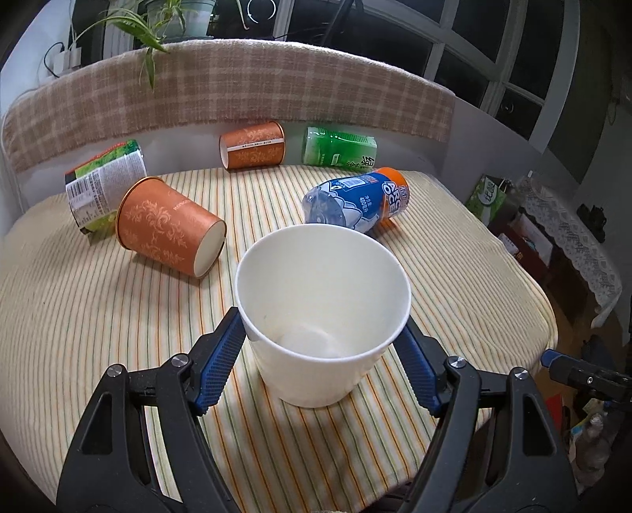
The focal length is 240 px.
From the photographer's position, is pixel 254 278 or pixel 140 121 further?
pixel 140 121

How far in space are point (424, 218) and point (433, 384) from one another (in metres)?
0.307

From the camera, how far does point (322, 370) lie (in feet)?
0.262

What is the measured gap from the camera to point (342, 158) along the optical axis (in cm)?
36.0

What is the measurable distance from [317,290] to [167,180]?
0.903 feet

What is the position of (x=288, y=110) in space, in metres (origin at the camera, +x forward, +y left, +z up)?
(0.332, 0.045, 0.217)

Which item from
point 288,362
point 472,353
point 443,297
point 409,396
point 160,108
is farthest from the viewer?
point 160,108

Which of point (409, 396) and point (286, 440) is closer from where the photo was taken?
point (286, 440)

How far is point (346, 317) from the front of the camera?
5.62 inches

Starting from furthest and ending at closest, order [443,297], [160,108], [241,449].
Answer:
[160,108], [443,297], [241,449]

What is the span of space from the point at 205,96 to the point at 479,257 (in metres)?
0.455

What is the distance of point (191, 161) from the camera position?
0.332m

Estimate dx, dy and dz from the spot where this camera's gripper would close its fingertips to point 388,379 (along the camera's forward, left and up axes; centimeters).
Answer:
(3.0, -5.4, -6.3)

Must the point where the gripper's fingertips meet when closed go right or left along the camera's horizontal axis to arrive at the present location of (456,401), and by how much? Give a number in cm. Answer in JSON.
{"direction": "right", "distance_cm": 4.0}

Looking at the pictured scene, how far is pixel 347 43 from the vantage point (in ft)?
2.765

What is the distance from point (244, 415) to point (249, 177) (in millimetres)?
284

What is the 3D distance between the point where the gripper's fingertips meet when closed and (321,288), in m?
0.016

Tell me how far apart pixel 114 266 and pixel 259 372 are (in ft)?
0.555

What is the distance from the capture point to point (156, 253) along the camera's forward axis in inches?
6.29

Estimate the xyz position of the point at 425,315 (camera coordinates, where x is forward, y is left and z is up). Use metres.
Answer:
(0.209, -0.102, -0.062)

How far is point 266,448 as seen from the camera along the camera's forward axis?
0.362 ft

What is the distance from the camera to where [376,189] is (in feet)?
0.781

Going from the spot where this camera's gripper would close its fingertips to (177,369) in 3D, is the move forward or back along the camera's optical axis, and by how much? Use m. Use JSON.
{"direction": "back", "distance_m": 0.066}

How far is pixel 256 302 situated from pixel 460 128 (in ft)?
1.992

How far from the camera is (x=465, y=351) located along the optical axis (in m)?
0.186

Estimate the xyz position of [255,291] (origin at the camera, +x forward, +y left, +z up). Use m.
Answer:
(0.114, 0.030, -0.020)
